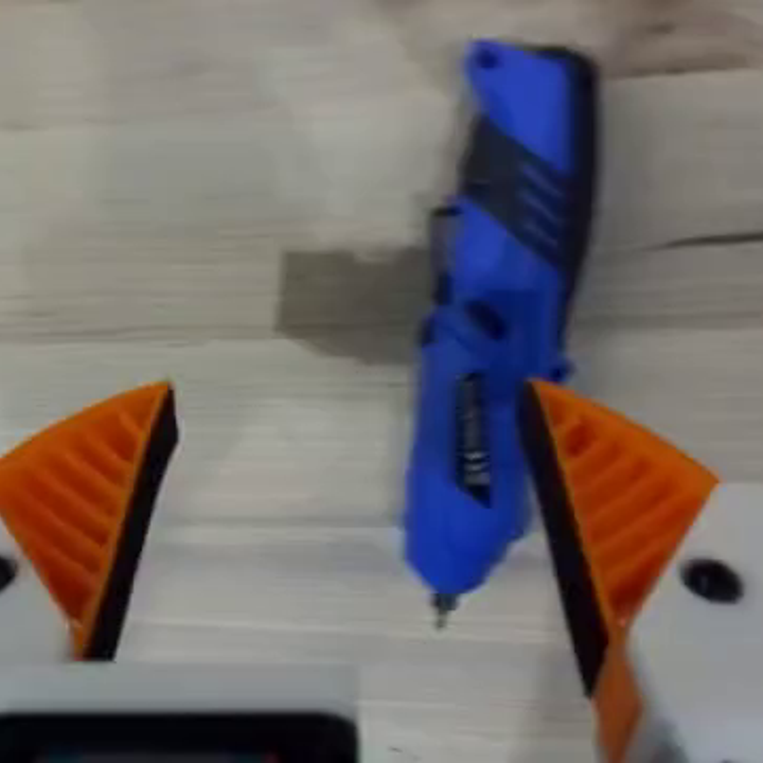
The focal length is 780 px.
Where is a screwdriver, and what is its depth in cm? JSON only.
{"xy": [494, 403], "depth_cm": 27.3}
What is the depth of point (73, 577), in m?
0.139
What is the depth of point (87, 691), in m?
0.107
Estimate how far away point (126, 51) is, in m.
0.301
